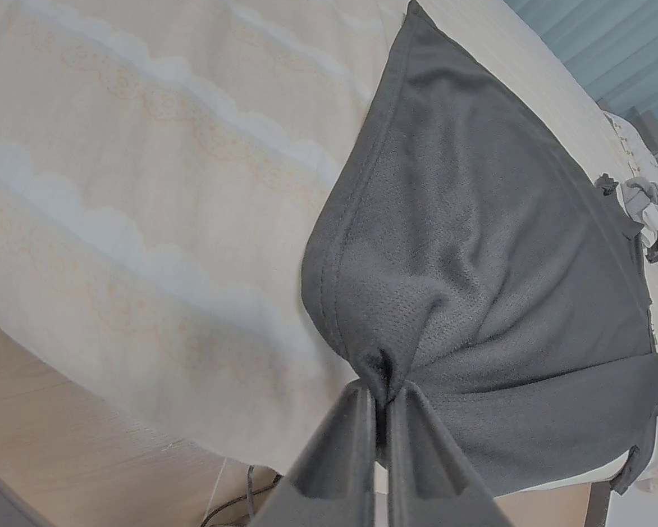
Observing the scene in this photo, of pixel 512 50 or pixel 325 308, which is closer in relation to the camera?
pixel 325 308

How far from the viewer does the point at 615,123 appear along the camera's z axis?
88.6cm

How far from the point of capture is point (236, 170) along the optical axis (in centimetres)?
11.9

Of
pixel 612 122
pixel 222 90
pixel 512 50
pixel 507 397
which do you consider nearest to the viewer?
pixel 222 90

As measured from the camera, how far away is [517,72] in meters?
0.362

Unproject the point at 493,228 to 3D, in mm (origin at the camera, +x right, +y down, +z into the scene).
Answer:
(110, -22, 175)

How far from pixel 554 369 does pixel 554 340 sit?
0.023m

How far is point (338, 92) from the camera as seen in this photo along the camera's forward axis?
0.520ft

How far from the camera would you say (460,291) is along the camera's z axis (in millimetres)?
141

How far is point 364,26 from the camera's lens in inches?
7.61

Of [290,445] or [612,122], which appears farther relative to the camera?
[612,122]

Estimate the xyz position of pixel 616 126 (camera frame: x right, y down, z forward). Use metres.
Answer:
(1.357, -0.641, 0.880)

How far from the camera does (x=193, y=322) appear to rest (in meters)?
0.100

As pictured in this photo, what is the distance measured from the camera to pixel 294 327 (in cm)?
11.2

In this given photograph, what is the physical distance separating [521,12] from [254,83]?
1712 millimetres

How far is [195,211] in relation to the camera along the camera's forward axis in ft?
0.354

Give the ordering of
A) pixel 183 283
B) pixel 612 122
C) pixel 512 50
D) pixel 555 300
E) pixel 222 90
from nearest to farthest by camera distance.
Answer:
pixel 183 283 < pixel 222 90 < pixel 555 300 < pixel 512 50 < pixel 612 122

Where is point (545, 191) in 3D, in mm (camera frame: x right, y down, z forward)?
(209, -67, 230)

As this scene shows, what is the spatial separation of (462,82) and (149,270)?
11.17 inches

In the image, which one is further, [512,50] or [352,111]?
[512,50]

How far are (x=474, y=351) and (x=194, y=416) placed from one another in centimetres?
13.6

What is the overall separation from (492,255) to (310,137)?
0.425ft

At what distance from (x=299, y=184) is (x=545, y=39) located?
5.904ft
